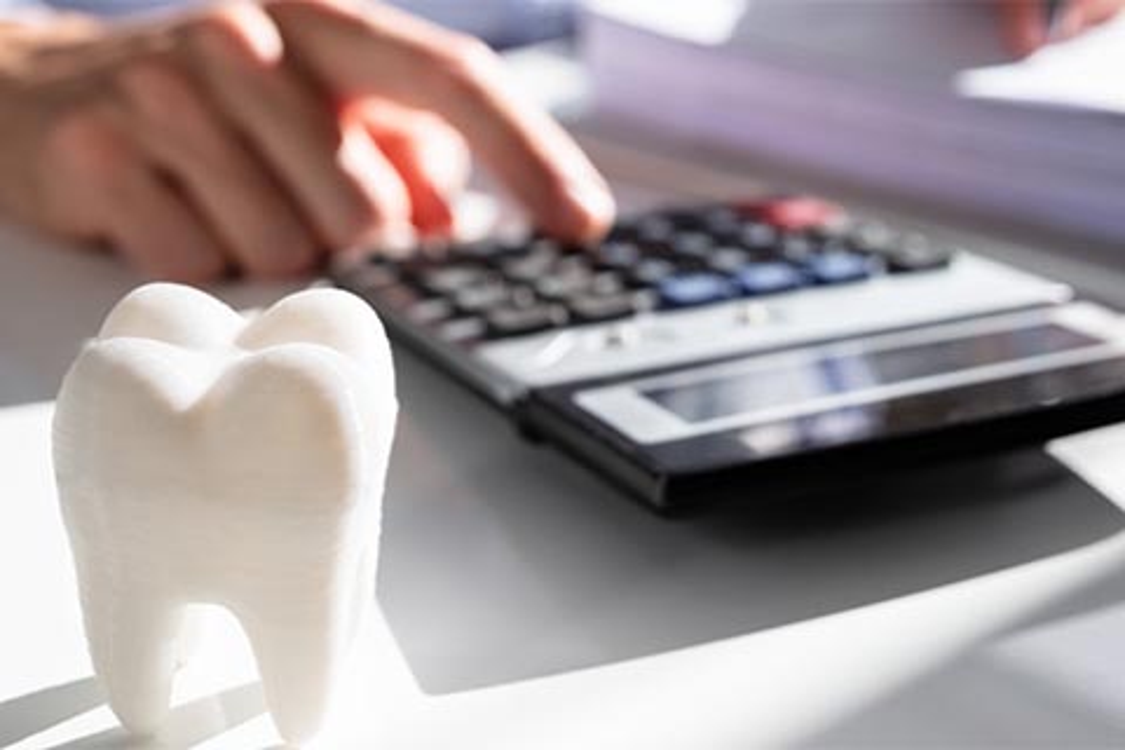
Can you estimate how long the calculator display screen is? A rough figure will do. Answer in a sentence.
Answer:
At its longest, the calculator display screen measures roughly 9 cm.
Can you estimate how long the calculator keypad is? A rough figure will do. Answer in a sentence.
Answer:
At its longest, the calculator keypad measures roughly 13 cm.
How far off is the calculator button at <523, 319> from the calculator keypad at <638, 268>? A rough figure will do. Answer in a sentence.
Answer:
distance from the calculator keypad at <638, 268> to the calculator button at <523, 319> is roughly 5 cm
